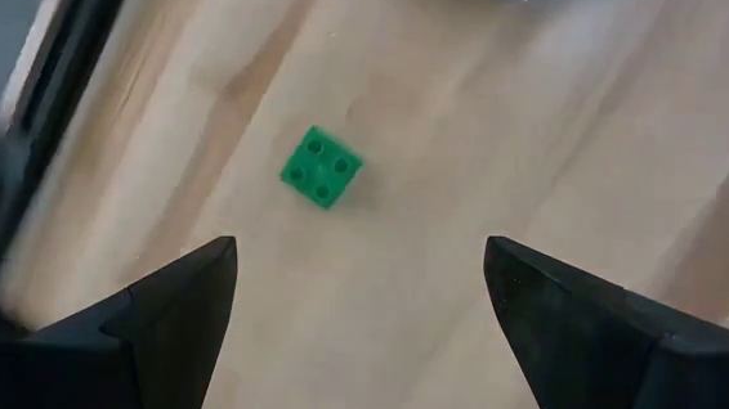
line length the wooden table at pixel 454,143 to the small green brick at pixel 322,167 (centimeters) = 7.1
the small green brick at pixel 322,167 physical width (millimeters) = 31
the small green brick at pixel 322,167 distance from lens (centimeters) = 21.2
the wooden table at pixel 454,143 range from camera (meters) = 0.220
